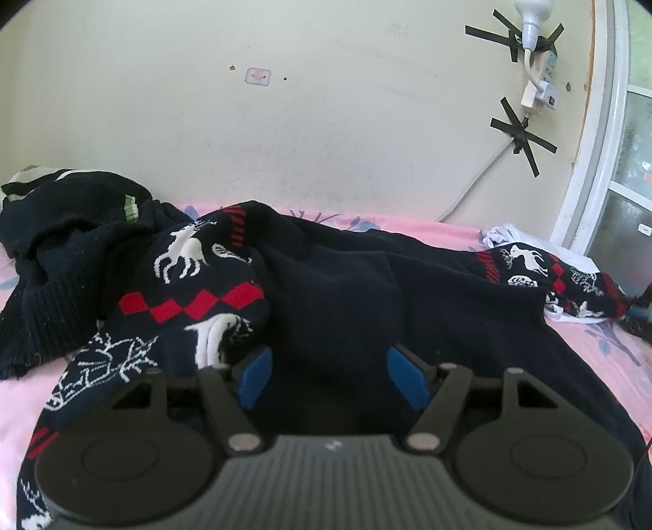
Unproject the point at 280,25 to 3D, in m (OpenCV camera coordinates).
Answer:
(-0.071, -0.337, 0.291)

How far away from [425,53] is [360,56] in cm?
10.8

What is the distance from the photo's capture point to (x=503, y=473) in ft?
0.150

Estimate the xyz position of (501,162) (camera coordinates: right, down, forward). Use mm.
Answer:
(314, -220, 474)

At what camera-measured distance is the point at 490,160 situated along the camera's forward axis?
18.45 inches

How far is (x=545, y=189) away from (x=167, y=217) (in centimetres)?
70.3

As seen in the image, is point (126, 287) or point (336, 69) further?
point (336, 69)

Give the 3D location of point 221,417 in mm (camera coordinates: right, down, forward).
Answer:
(-28, 34, 67)

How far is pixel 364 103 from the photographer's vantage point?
0.378 m

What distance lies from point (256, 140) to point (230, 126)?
0.140 ft

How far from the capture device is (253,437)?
61 millimetres

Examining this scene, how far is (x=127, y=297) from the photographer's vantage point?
18.4cm

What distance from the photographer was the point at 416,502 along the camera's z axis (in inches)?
1.66

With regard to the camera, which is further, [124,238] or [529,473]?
[124,238]

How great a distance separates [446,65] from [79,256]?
20.58 inches

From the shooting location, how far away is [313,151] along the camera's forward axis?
0.401 m

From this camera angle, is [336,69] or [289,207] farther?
[289,207]

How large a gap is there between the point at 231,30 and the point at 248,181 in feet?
0.734

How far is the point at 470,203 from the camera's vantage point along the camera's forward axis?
506mm

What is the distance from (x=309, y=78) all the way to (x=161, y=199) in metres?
0.269

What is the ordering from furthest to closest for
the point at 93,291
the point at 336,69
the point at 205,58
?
the point at 336,69
the point at 205,58
the point at 93,291

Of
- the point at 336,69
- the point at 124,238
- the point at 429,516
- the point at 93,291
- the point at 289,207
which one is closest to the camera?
the point at 429,516

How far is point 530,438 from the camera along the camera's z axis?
53 millimetres
